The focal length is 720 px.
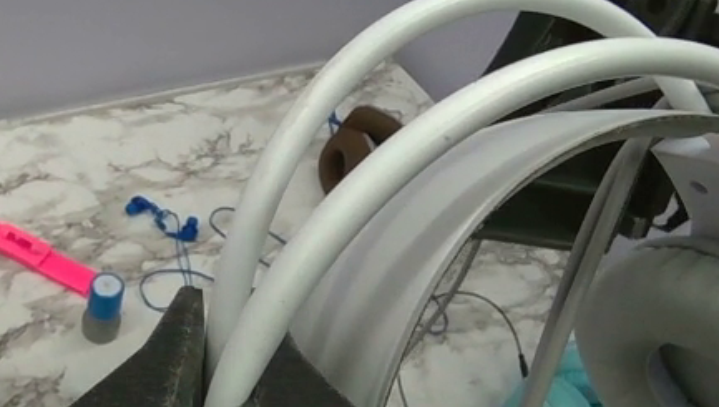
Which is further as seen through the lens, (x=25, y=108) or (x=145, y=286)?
(x=25, y=108)

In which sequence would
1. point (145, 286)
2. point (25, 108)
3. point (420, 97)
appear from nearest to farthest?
point (145, 286) < point (25, 108) < point (420, 97)

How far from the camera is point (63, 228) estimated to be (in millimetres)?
649

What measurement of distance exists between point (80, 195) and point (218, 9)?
26.6 centimetres

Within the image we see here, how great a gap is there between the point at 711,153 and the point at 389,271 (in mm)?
89

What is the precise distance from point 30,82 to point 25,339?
288 mm

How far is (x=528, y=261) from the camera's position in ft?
2.77

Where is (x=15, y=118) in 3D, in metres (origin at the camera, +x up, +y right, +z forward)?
(0.090, -0.364, 0.720)

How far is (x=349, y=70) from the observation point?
0.411 feet

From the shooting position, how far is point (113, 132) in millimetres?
756

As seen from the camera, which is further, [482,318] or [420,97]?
[420,97]

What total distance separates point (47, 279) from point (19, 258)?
1.24 inches

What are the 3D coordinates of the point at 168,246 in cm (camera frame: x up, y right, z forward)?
(-4.2, -18.6, 67.9)

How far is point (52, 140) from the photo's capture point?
28.27 inches

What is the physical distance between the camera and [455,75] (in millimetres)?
1001

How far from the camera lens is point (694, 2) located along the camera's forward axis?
0.895 feet

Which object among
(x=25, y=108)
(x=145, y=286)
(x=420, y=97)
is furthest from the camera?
(x=420, y=97)

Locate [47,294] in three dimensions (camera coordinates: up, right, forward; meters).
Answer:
(-0.080, -0.274, 0.599)

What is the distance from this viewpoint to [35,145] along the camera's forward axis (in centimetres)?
70.6

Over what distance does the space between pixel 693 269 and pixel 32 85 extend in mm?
687

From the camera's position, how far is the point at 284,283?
93 millimetres

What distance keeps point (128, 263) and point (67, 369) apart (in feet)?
0.40

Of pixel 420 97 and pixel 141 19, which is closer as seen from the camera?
pixel 141 19
